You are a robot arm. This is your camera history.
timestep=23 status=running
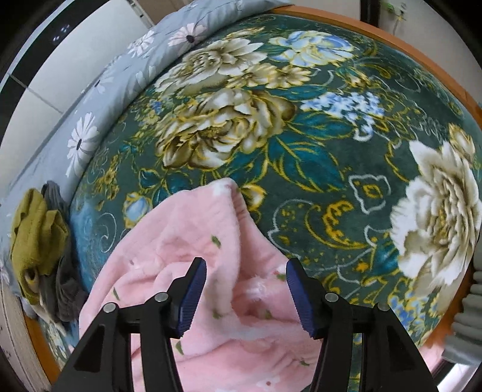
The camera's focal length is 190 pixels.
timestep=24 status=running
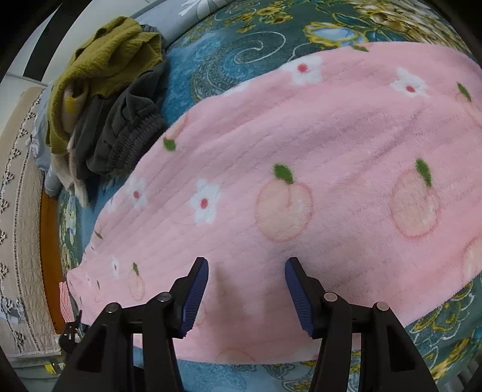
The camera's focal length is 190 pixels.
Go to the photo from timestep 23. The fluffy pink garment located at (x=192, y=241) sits 176 millimetres from the camera.
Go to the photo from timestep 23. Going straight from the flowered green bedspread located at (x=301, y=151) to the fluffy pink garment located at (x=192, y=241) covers 165 millimetres.
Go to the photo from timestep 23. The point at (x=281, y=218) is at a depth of 200 millimetres.
